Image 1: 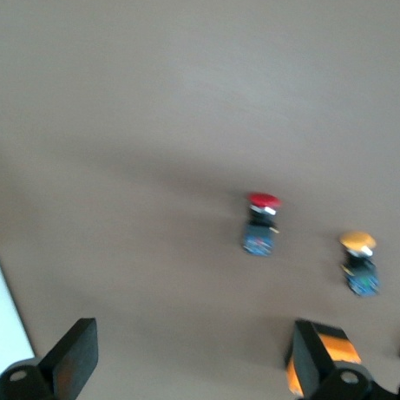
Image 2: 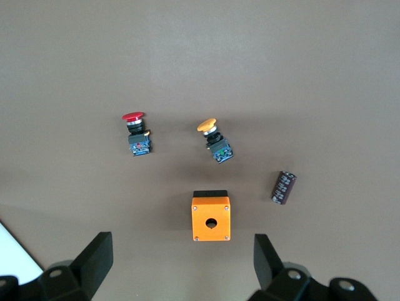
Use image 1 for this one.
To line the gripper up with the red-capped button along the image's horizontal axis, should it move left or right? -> Right.
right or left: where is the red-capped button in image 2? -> Left.
